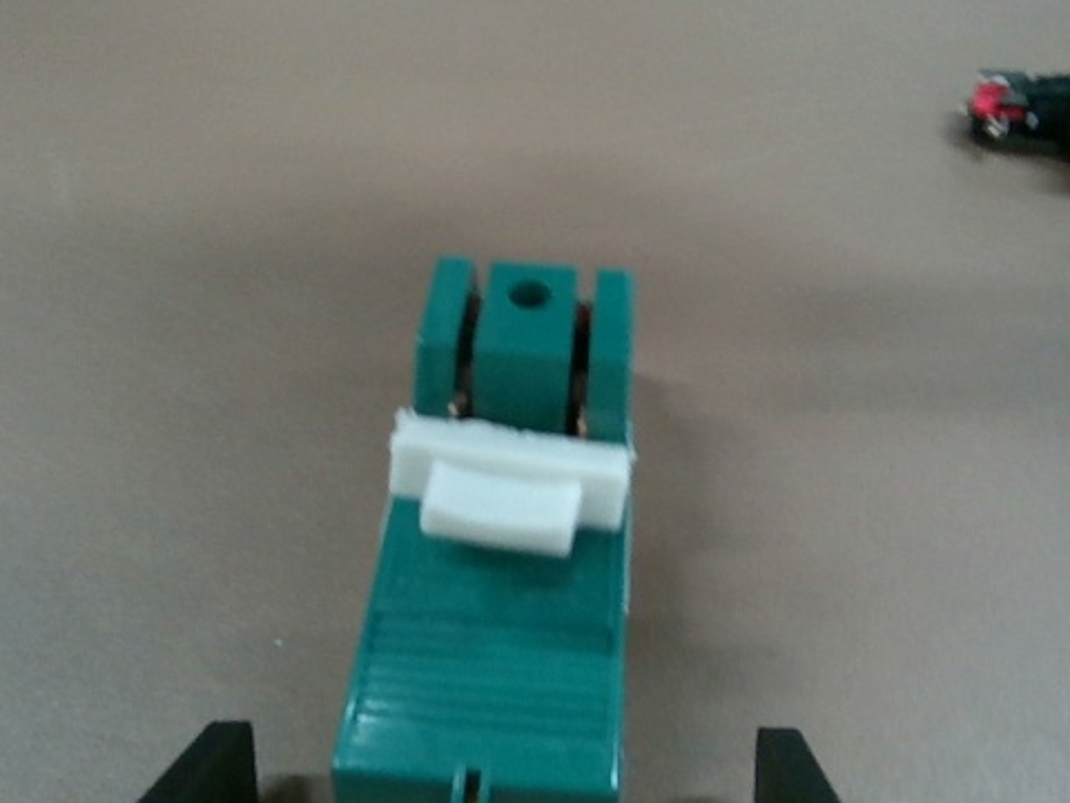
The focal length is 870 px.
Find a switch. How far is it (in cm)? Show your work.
Location: (498, 578)
Edges: (379, 552), (628, 570)
Span in pixels = √((628 - 379)² + (570 - 552)²) = 250 px
Actual span ≈ 4.3 cm
Distance from the camera = focal length × actual span / span in pixels = 870 × 4.3 / 250 = 15.0 cm
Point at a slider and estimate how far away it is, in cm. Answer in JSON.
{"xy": [511, 482], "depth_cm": 13.5}
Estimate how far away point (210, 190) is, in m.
0.275
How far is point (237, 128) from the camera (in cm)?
30.0
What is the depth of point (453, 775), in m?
0.127
